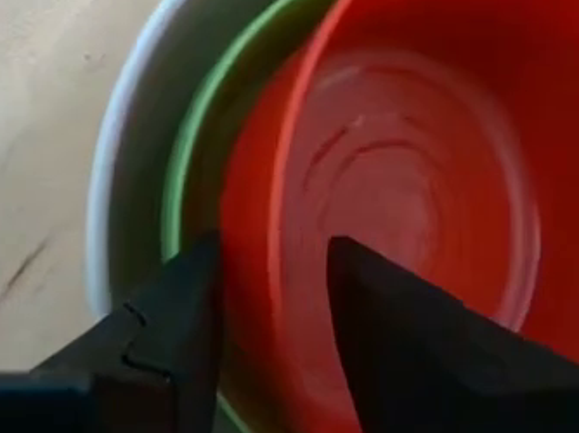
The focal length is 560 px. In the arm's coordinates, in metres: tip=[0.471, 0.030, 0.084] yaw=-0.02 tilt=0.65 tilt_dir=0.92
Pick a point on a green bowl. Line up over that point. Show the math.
Green bowl: at (193, 146)
Going straight down, the gripper lands at: (170, 257)
Offset right in the picture ≈ -0.013 m (as if seen from straight overhead; perspective puts the point's pixel right of the landing spot)
Offset up in the picture ≈ 0.023 m
Picture right, in the arm's axes = (cos(yaw), sin(yaw)) = (cos(-0.02), sin(-0.02)) = (1.000, -0.020)
Picture up, in the arm's axes = (-sin(yaw), cos(yaw)) = (0.020, 1.000)
Move = offset right · picture right + offset up · picture up = -0.013 · (1.000, -0.020) + 0.023 · (0.020, 1.000) = (-0.013, 0.023) m
Goal = tip + move = (0.471, 0.030) + (-0.013, 0.023) = (0.458, 0.053) m
Distance to move = √((-0.013)² + 0.023²) = 0.026 m
Lined up to begin with (within 0.02 m)? 0.026 ≥ 0.02, so no
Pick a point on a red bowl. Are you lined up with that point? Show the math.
Red bowl: at (481, 155)
Going straight down, the gripper lands at: (170, 257)
Offset right in the picture ≈ 0.070 m
Offset up in the picture ≈ 0.027 m
Picture right, in the arm's axes = (cos(yaw), sin(yaw)) = (cos(-0.02), sin(-0.02)) = (1.000, -0.020)
Picture up, in the arm's axes = (-sin(yaw), cos(yaw)) = (0.020, 1.000)
Move = offset right · picture right + offset up · picture up = 0.070 · (1.000, -0.020) + 0.027 · (0.020, 1.000) = (0.071, 0.026) m
Goal = tip + move = (0.471, 0.030) + (0.071, 0.026) = (0.542, 0.056) m
Distance to move = √(0.071² + 0.026²) = 0.076 m
Lined up (within 0.02 m)? 0.076 ≥ 0.02, so no
